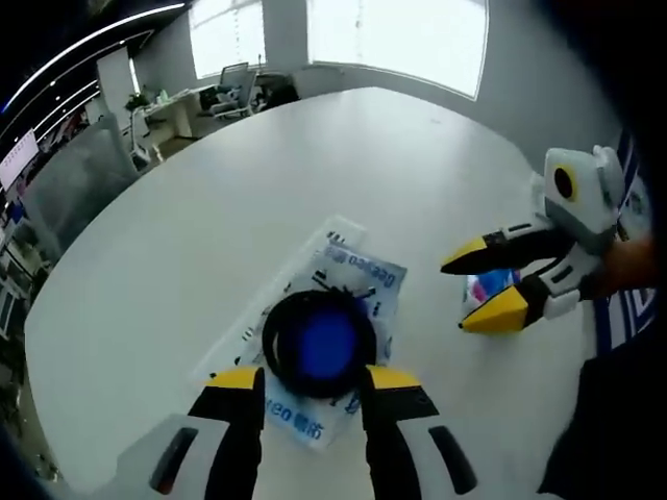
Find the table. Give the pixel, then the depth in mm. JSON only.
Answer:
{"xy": [208, 208], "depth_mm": 349}

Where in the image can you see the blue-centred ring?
(319, 344)

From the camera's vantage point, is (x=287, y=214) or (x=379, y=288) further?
(x=287, y=214)

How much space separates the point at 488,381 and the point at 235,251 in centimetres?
37.1

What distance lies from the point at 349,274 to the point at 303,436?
184 mm

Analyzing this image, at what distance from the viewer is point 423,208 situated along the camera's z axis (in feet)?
1.080

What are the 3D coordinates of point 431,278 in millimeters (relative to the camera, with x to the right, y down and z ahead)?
(135, 19, 258)

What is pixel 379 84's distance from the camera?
1.481 metres

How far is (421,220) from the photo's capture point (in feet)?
1.032

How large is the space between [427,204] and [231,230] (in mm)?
319

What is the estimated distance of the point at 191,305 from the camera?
0.808 feet

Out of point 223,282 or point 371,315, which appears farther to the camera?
point 223,282

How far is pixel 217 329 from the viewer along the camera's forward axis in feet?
0.753

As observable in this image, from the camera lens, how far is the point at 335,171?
0.389 meters

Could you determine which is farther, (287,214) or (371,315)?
(287,214)

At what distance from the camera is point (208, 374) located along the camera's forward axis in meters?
0.199

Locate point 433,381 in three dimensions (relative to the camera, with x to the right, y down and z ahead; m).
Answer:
(0.114, 0.125, 0.189)

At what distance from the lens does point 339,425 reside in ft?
0.560
